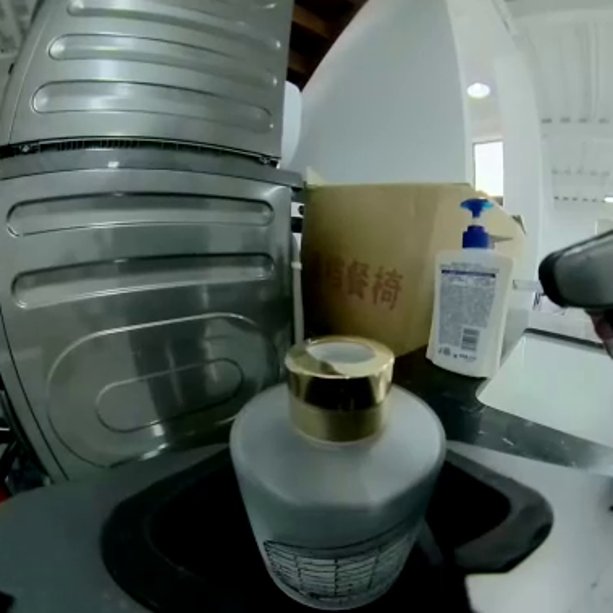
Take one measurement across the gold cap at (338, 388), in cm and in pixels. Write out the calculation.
True span ≈ 3.3 cm
Opposite edges: (290, 388), (388, 388)
Span in pixels = 388 - 290 = 98 px
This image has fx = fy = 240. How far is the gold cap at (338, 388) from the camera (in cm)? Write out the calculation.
Depth = focal length · true span / span in pixels = 240 · 3.3 / 98 = 8.1 cm
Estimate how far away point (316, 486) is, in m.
0.065
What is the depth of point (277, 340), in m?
0.480
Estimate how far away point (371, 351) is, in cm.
9.1
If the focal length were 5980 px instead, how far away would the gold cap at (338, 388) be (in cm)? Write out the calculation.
Depth = focal length · true span / span in pixels = 5980 · 3.3 / 98 = 201.4 cm
